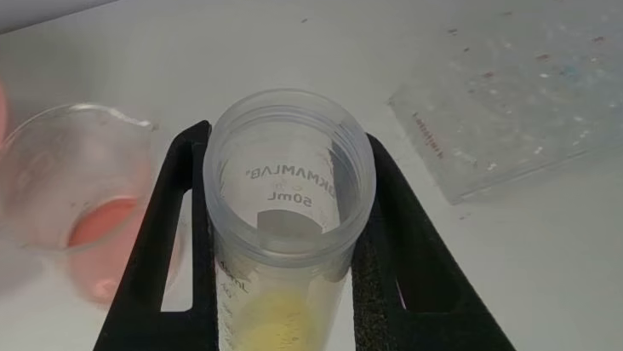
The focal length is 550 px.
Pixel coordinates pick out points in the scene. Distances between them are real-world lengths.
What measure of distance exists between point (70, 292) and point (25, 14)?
0.771ft

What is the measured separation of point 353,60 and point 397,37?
0.041 m

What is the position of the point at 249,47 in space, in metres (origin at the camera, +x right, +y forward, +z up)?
(-0.048, 0.420, 0.099)

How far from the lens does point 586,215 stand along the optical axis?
1.229ft

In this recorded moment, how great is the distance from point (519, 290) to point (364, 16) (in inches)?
9.01

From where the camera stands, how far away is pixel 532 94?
40.5cm

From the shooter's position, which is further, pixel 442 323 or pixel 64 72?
pixel 64 72

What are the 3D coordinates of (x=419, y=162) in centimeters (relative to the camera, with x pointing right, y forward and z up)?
(7.0, 38.2, 0.9)

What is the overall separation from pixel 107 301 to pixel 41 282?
47mm

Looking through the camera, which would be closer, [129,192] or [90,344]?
[90,344]

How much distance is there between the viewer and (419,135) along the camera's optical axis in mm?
391

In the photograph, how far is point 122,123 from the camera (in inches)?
10.55

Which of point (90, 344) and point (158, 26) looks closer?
point (90, 344)

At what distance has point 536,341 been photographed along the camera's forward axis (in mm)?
334

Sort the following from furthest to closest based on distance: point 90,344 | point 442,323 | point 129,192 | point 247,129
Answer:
point 129,192, point 90,344, point 247,129, point 442,323

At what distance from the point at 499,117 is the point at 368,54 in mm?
102

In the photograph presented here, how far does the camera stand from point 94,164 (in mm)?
303

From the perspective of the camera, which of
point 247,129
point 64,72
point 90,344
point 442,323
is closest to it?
point 442,323

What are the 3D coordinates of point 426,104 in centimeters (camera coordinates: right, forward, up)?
(7.9, 40.3, 5.1)

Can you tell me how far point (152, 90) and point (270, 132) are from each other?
308mm

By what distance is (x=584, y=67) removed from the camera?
0.413 meters

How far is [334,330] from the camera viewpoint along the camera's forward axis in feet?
1.077

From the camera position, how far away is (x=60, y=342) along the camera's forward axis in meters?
0.311
